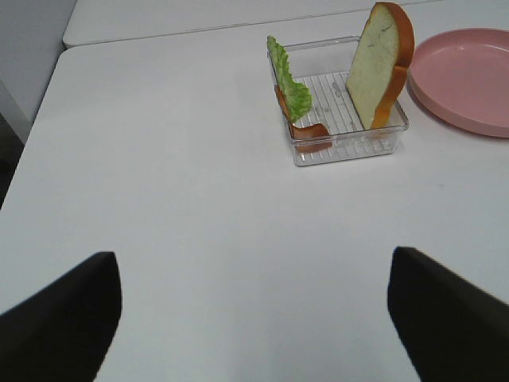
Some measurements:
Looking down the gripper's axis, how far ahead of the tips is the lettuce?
0.366 m
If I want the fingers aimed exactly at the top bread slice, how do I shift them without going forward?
right 0.149 m / up 0.014 m
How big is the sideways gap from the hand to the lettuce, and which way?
right 0.058 m
